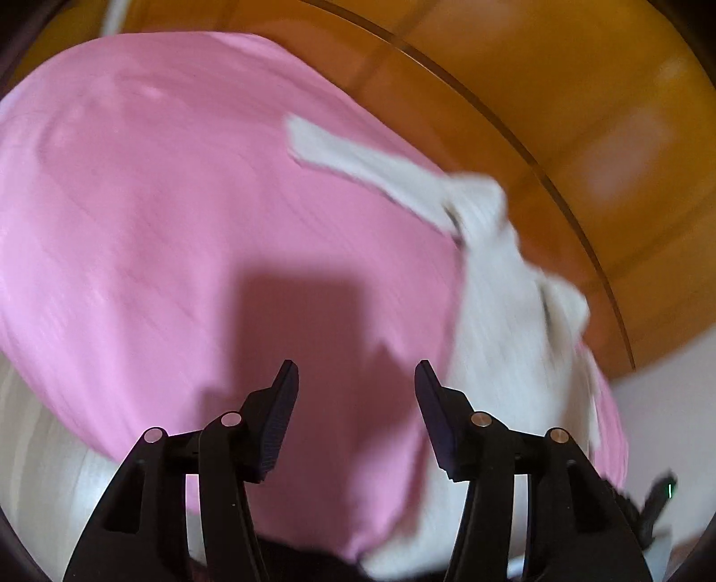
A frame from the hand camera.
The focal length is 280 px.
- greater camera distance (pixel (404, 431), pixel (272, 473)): pixel (404, 431)
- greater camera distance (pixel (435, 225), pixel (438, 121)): pixel (438, 121)
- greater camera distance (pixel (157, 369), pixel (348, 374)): pixel (348, 374)
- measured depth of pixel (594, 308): 59.5 cm
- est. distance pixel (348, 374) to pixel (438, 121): 50.6 cm
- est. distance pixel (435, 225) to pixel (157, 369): 30.3 cm
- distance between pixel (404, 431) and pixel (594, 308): 79.8 cm
